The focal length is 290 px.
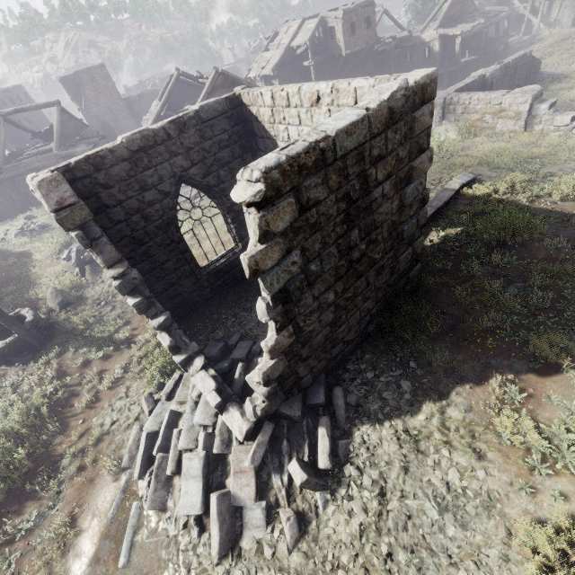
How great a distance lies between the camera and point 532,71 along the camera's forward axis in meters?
22.6

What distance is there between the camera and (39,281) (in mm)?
13242

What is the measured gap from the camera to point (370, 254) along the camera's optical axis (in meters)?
5.72

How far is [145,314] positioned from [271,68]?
30830mm

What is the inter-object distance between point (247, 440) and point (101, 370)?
5.92 meters

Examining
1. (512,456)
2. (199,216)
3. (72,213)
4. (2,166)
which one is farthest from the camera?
(2,166)

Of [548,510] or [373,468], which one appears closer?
[548,510]

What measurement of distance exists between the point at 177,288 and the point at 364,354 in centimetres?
619

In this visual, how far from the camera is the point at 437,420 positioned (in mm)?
5305

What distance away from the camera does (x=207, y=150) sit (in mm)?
8312

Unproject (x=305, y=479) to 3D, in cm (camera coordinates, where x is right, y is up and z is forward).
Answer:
(29, -317, 475)

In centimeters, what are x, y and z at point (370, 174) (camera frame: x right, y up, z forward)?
(136, 184, 470)

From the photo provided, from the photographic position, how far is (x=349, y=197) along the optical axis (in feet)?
15.0

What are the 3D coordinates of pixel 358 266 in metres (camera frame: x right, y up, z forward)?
(1.39, 0.41, 5.60)

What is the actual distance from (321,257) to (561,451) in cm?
457

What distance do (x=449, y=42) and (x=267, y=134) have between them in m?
36.8

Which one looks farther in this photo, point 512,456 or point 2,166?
point 2,166

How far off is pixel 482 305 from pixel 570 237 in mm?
3237

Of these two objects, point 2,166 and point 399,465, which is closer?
point 399,465

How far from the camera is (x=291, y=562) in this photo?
434 centimetres

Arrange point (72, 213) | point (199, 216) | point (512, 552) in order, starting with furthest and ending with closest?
point (199, 216) > point (72, 213) > point (512, 552)

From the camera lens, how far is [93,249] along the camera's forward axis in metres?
5.97

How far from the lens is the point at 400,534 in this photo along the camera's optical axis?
4.30 m
